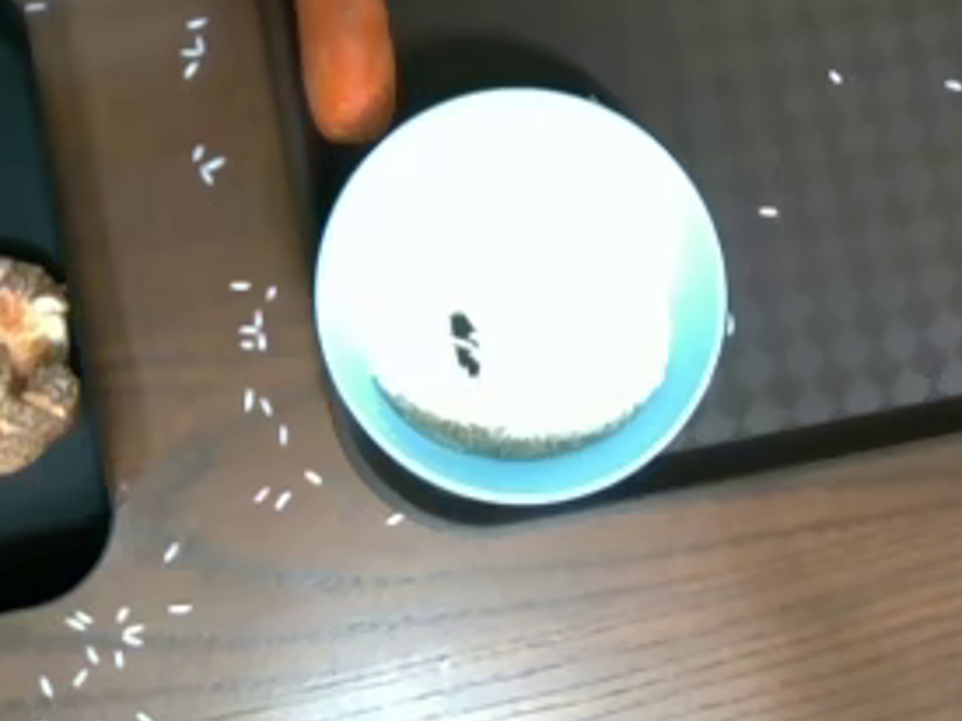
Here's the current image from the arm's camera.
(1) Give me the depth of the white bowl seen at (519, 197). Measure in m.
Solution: 0.356
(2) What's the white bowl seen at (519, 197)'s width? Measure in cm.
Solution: 12.0
